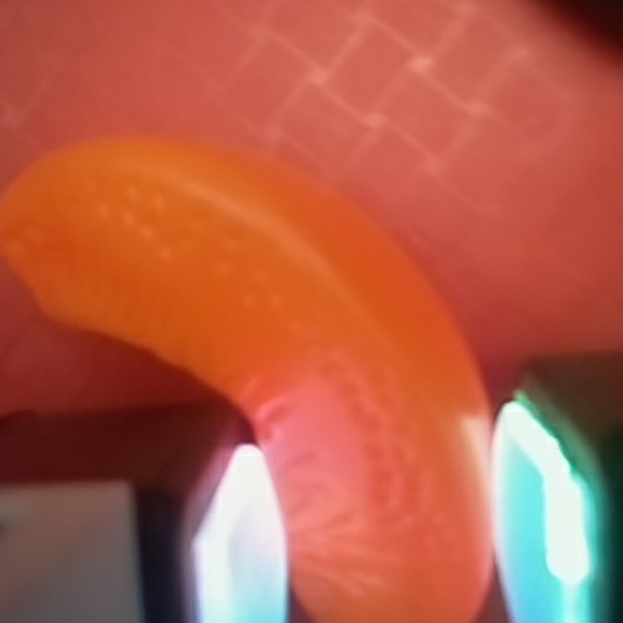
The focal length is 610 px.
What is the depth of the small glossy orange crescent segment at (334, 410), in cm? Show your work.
True span: about 6.7 cm
Edges: (103, 141), (487, 588)
Span in pixels = sqrt((487 - 103)^2 + (588 - 141)^2) = 589 px
Distance = focal length * true span / span in pixels = 610 * 6.7 / 589 = 6.9 cm
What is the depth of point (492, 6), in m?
0.077
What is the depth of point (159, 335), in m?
0.067
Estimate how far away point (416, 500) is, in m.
0.066
